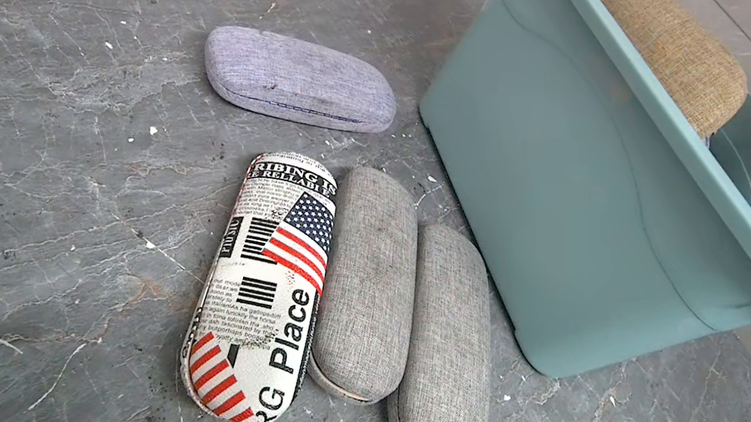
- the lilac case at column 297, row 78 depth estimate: 34 centimetres.
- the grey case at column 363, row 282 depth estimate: 28 centimetres.
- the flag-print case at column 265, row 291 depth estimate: 24 centimetres.
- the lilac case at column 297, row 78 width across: 6 centimetres.
